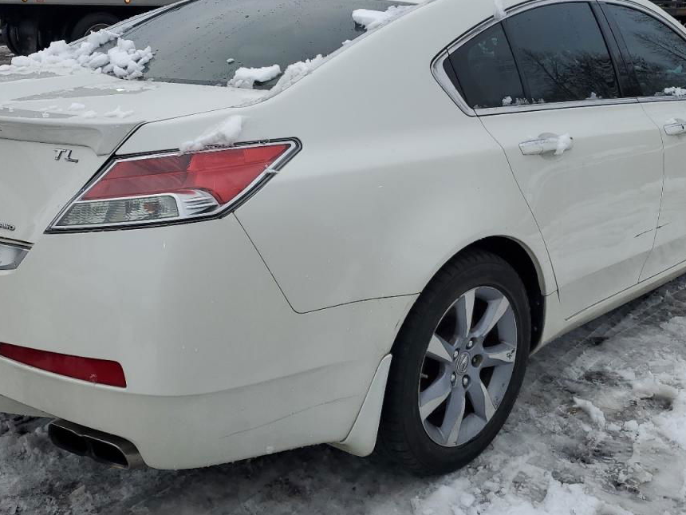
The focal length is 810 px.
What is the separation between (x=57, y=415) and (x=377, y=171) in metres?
1.07

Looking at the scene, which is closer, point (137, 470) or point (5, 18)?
point (137, 470)

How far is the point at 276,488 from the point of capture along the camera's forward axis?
8.88 feet

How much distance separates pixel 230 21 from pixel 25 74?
766 millimetres

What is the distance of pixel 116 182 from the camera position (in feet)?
6.70

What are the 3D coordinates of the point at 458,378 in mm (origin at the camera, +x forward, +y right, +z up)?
(2672, 379, -396)

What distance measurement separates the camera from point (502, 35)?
286 centimetres

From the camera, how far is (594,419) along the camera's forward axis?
3117 millimetres

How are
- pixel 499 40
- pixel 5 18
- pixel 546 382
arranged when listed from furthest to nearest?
pixel 5 18 > pixel 546 382 > pixel 499 40

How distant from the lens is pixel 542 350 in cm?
372

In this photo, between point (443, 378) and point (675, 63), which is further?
point (675, 63)

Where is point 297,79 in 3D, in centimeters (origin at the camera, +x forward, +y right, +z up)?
(232, -13, 51)

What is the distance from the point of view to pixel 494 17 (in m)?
2.84

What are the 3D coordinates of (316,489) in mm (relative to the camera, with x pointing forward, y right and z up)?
(2708, -85, -755)

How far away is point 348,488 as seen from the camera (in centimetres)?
271

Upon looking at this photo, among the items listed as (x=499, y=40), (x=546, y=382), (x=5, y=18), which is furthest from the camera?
(x=5, y=18)

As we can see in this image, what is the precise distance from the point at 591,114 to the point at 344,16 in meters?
1.04

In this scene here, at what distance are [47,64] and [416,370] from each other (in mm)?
1776

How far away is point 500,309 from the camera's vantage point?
275cm

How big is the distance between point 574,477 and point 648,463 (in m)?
0.30

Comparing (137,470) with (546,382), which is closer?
(137,470)

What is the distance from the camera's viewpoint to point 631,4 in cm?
358

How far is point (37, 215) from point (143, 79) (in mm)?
803
